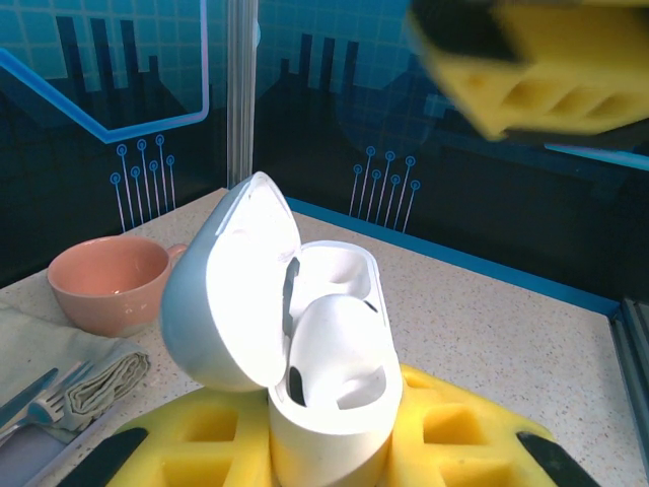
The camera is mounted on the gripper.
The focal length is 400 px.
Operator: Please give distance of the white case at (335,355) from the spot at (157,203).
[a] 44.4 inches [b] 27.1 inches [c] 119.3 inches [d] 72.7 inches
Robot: b
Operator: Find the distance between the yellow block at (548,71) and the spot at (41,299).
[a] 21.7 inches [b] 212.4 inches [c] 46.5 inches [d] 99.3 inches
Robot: a
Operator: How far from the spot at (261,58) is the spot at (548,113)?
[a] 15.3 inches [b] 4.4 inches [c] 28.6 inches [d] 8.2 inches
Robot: c
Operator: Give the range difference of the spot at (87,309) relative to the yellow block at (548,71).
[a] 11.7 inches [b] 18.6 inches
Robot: a
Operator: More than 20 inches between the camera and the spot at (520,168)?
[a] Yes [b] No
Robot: a
